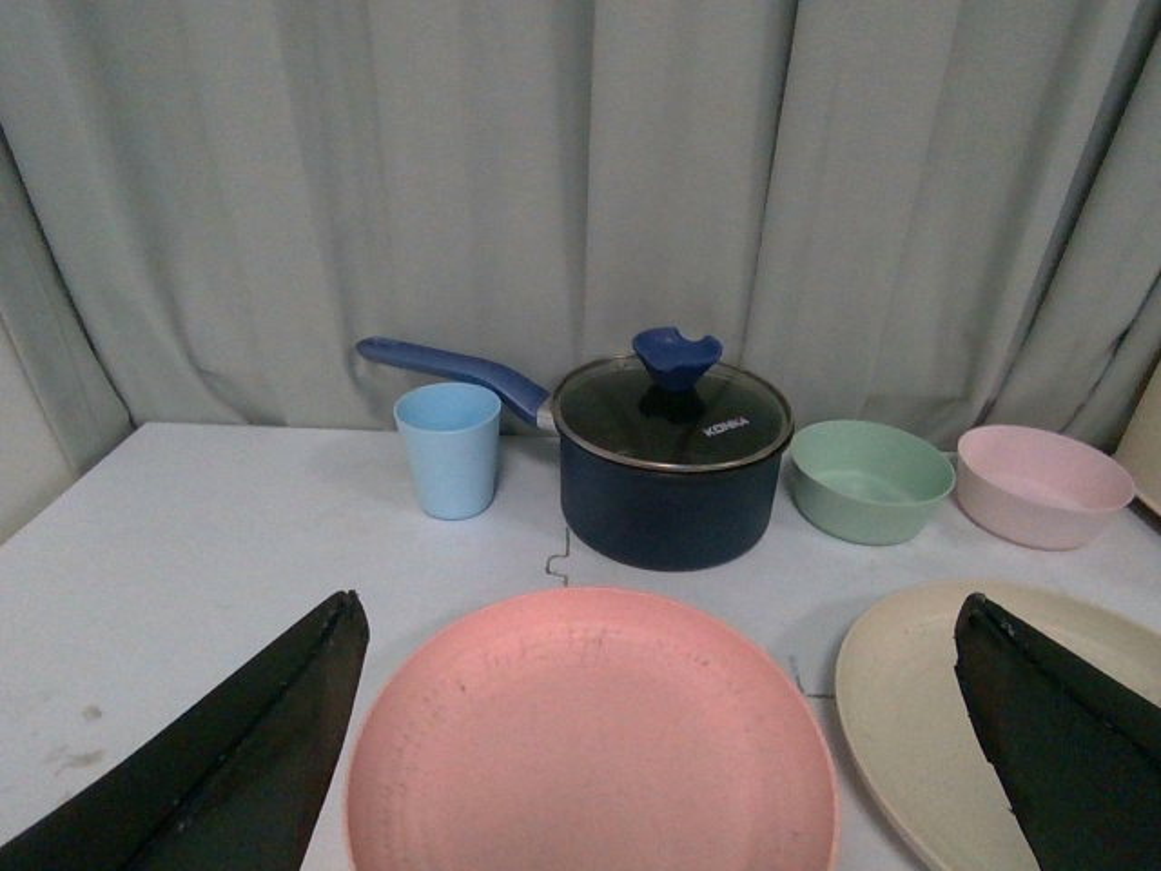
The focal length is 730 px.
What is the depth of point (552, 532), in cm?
54.3
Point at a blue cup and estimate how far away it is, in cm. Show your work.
Pixel: (465, 463)
Edge pixels: (447, 383), (447, 518)
Size in pixels = 518 − 383 = 135 px
Real size ≈ 10.2 cm
Depth = focal length × real size / size in pixels = 730 × 10.2 / 135 = 55.2 cm
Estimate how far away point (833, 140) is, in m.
0.479
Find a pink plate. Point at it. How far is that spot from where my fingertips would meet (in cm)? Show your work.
Where the fingertips would meet: pixel (643, 598), depth ≈ 10.2 cm
Pink plate: pixel (577, 726), depth ≈ 38.9 cm
Ahead = object depth − fingertip depth = 38.9 − 10.2 = 28.7 cm
Right of the fingertips ≈ -1.0 cm
Down from the fingertips ≈ 13.0 cm
Total distance = √(ahead² + right² + down²) = √(28.7² + (-1.0)² + 13.0²) = 31.5 cm
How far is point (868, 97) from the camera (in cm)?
46.3
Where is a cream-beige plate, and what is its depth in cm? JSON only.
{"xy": [897, 639], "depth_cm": 43.4}
